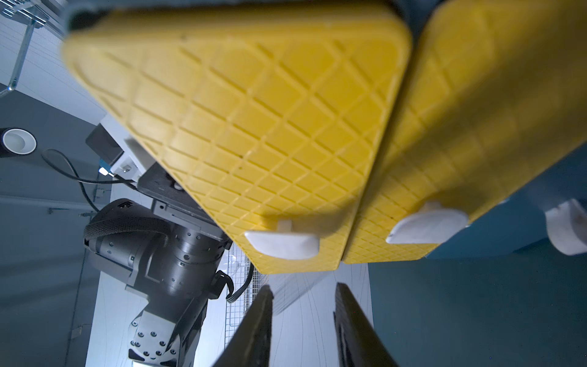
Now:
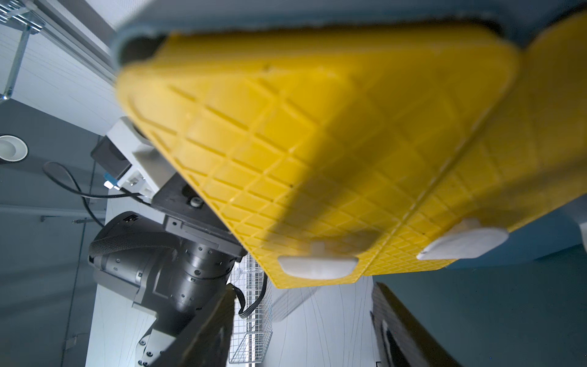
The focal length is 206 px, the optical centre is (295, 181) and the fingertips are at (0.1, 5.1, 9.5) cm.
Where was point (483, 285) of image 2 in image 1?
[468, 277]
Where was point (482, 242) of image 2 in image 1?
[444, 225]
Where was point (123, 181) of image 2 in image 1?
[116, 167]
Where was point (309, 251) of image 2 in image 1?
[276, 229]
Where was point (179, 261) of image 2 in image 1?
[170, 246]
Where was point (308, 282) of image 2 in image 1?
[284, 264]
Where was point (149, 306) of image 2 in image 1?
[141, 289]
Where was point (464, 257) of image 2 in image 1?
[432, 241]
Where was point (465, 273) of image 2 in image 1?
[452, 265]
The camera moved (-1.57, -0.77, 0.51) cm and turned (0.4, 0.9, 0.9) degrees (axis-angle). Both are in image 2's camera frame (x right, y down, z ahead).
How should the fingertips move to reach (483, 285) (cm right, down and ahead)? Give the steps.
Same point in image 1: (468, 277)
Lens distortion: small
Corrected for the turn = (468, 277) rotated by (-0.4, -0.9, -0.9) degrees = (465, 275)
Parallax in x = 465 - 483 = -18 px
Pixels from centre = 465 - 295 = 170 px
Depth = (focal length * move right - pixels from centre * move ahead) / parallax = (206 * (-1.57) - 170 * 0.51) / (-18) = (-323.42 - 86.7) / (-18) = -410.12 / (-18) = 22.8 cm
Right of the camera: about 20.8 cm
Down from the camera: about 10.8 cm
Offset = (right, down, depth) - fingertips = (20.8, 10.8, 22.8) - (0.1, 5.1, 9.5) = (20.7, 5.7, 13.3) cm
Would the fingertips close on that exact spot? no
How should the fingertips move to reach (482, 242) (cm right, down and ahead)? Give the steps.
Same point in image 1: (444, 225)
Lens distortion: small
Corrected for the turn = (444, 225) rotated by (-0.4, -0.9, -0.9) degrees = (440, 224)
Parallax in x = 440 - 482 = -42 px
Pixels from centre = 440 - 295 = 145 px
Depth = (focal length * move right - pixels from centre * move ahead) / parallax = (206 * (-1.57) - 145 * 0.51) / (-42) = (-323.42 - 73.95) / (-42) = -397.37 / (-42) = 9.5 cm
Right of the camera: about 8.6 cm
Down from the camera: about 2.6 cm
Offset = (right, down, depth) - fingertips = (8.6, 2.6, 9.5) - (0.1, 5.1, 9.5) = (8.5, -2.5, 0.0) cm
Would the fingertips close on that exact spot? no
